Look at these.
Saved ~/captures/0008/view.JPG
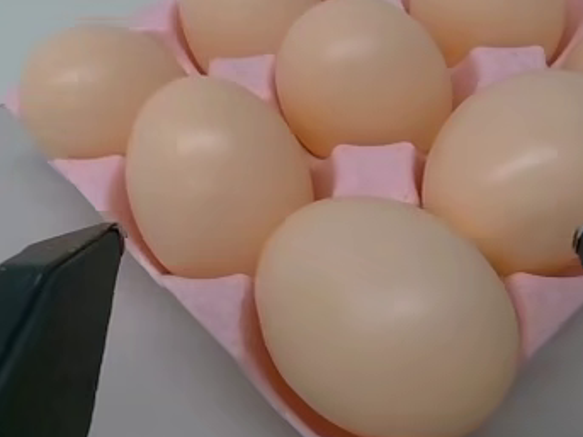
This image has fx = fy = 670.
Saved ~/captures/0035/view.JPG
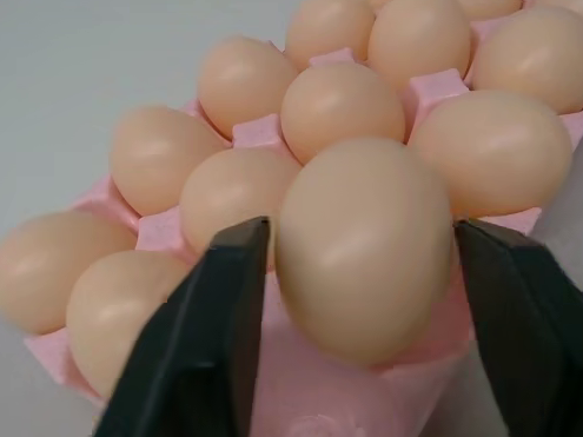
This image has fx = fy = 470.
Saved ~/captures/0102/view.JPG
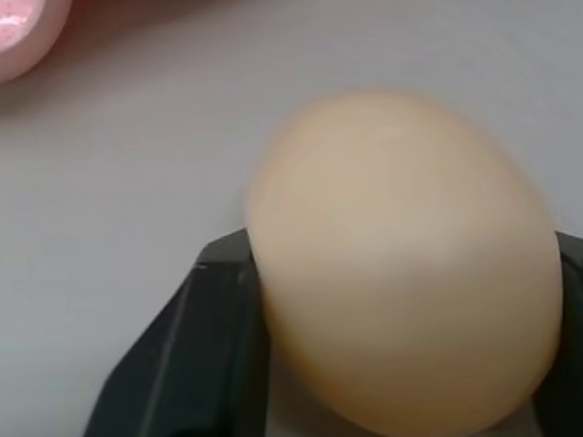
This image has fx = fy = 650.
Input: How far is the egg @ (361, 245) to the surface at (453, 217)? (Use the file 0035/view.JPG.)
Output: About 4.8 cm
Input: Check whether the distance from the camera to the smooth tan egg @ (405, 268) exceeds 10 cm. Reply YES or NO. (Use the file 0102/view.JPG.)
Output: NO
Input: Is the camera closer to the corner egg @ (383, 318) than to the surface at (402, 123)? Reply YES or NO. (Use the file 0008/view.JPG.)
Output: YES
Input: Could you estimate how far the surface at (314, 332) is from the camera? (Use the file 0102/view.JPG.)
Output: About 7.5 cm
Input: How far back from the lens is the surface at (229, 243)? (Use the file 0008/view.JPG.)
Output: About 13.2 cm
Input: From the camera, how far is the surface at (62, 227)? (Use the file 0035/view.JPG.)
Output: About 14.2 cm
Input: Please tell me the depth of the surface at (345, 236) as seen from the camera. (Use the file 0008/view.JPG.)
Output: About 11.0 cm
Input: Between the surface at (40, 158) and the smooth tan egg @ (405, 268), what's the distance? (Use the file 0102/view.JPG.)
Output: About 7.6 cm
